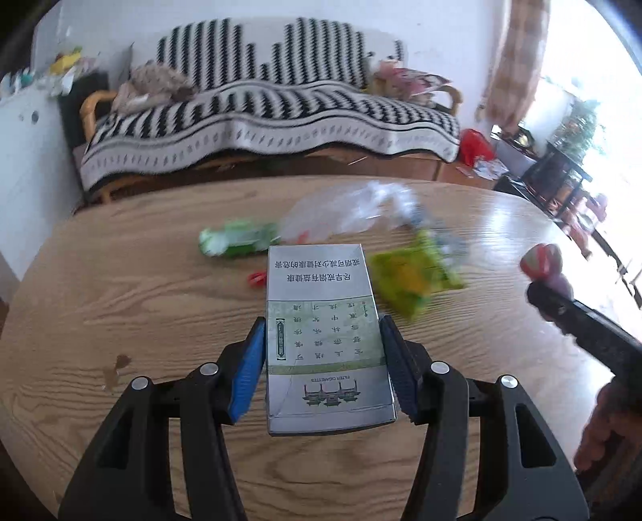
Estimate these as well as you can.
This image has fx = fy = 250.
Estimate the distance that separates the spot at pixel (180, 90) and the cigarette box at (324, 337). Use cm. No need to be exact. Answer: I'd say 103 cm.
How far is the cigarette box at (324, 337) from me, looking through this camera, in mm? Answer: 109 mm or so.
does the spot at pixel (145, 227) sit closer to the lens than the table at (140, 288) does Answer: no
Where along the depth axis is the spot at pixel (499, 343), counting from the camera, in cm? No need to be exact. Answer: 20 cm.
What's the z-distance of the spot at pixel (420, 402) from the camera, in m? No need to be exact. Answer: I'd estimate 0.06 m.
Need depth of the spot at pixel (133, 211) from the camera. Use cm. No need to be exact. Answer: 28 cm, roughly.
